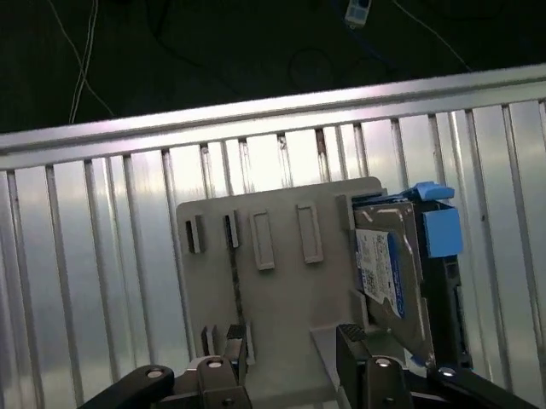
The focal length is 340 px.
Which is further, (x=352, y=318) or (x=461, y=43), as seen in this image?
(x=461, y=43)

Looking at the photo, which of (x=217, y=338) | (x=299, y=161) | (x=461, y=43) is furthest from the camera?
(x=461, y=43)

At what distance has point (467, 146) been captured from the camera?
0.35 meters

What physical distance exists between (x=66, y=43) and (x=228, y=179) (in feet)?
3.97

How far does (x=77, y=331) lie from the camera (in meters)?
0.34

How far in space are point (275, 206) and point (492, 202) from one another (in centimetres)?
22.8

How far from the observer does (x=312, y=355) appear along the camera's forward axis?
0.34 meters

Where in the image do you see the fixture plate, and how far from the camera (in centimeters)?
[273,290], 33.7 centimeters

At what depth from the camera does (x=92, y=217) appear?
0.34 metres

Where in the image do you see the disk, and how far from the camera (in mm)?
(392, 268), 232 mm

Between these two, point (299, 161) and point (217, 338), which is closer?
point (217, 338)

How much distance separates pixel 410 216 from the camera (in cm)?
19.7

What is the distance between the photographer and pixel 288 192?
1.114 feet

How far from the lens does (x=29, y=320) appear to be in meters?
0.34

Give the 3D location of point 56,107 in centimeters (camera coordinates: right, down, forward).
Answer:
(-75.3, -35.4, 117.9)

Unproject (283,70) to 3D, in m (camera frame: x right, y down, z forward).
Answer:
(0.045, -0.485, 1.186)

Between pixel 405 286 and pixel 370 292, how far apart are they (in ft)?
0.26

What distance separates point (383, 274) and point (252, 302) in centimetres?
13.9

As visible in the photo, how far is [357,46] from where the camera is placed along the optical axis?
1.19 metres
